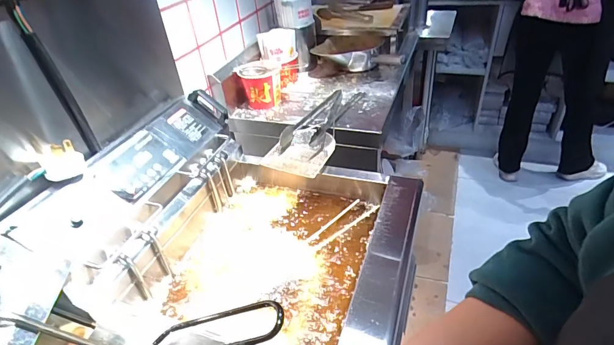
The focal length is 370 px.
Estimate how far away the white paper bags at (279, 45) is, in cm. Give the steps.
Edge pixels: (257, 43), (296, 43)
Actual size: about 12.4 cm
Size in pixels = 296 - 257 = 39 px
Depth = focal length * actual size / size in pixels = 370 * 12.4 / 39 = 117.6 cm
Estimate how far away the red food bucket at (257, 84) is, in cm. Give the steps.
Edge pixels: (257, 60), (257, 109)
Actual size: about 15.0 cm
Size in pixels = 109 - 60 = 49 px
Depth = focal length * actual size / size in pixels = 370 * 15.0 / 49 = 113.3 cm
